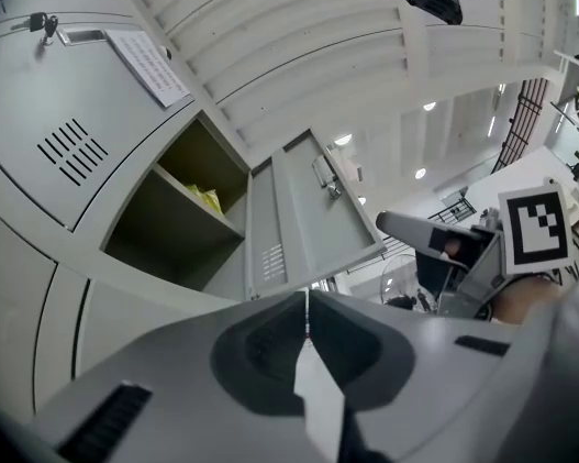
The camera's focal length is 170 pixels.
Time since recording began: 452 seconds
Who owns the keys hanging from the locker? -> The photo can't tell me who owns the keys.
From this vantage point, how far off is the surface at x=160, y=273? (in centimetres) -> Approx. 42.1 cm.
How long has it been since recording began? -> 452 seconds
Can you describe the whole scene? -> A wide, tilted view shows a bank of pale grey metal lockers, with one door open and something yellow on a shelf inside. A gripper's dark fingers are in the foreground, and another device with a black-and-white square marker is on the right. Behind them is a bright white room with round ceiling lights and black railings.
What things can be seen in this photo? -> Lockers, an open door, keys, a paper sheet, a yellow item, gripper fingers, a square marker, ceiling lights, railings
